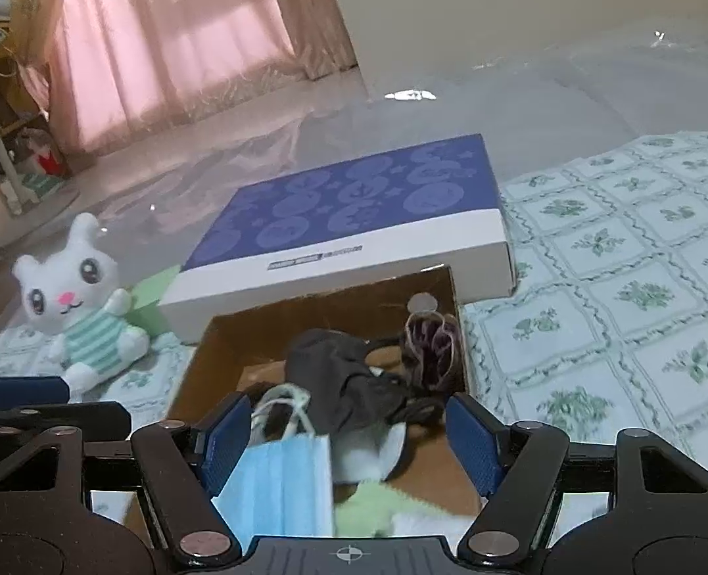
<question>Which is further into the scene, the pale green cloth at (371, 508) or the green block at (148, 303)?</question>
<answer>the green block</answer>
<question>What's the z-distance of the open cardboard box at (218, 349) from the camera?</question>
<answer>about 0.420 metres</answer>
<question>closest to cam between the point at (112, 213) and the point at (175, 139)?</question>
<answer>the point at (112, 213)</answer>
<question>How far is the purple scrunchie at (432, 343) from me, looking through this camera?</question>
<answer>about 0.342 metres</answer>
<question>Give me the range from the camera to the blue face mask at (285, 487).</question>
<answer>about 0.277 metres</answer>
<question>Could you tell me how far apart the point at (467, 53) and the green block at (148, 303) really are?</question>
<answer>about 1.001 metres</answer>
